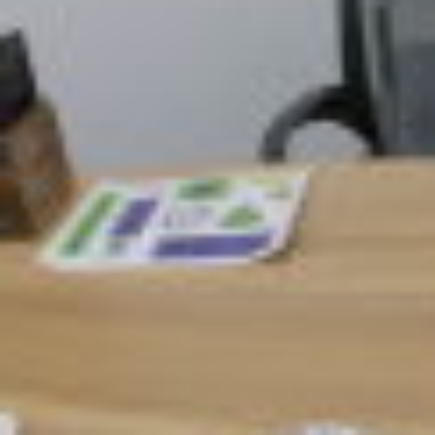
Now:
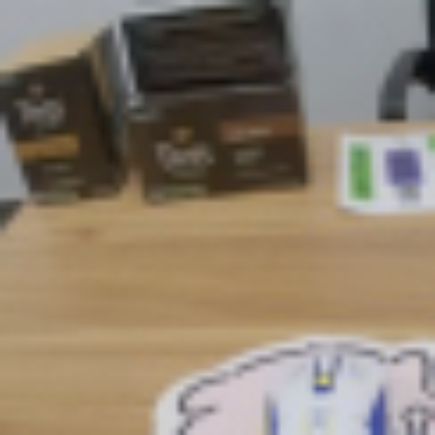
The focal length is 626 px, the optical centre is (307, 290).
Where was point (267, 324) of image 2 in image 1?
out of view
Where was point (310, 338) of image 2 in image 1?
out of view
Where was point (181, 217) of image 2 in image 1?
out of view
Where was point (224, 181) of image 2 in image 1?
out of view
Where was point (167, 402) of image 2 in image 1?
out of view
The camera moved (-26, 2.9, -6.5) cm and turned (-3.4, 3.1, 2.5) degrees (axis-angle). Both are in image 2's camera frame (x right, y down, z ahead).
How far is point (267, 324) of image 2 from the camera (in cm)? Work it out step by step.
Same point in image 1: out of view, so can't triangulate
Depth ≈ 41.7 cm
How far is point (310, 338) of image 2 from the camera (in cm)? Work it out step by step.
Same point in image 1: out of view, so can't triangulate
Depth ≈ 39.9 cm
